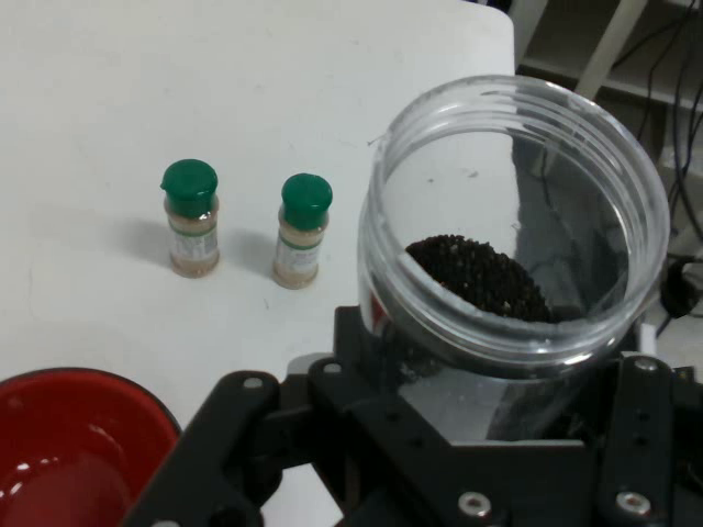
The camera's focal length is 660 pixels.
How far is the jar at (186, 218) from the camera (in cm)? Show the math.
Real size ≈ 3.3 cm
Opposite edges: (169, 219), (217, 217)
Apparent size = √((217 - 169)² + (219 - 217)²) = 48 px
Distance from the camera = focal length × real size / apparent size = 660 × 3.3 / 48 = 45.4 cm
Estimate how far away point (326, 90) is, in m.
0.664
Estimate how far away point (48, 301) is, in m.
0.493
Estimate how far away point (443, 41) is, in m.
0.734
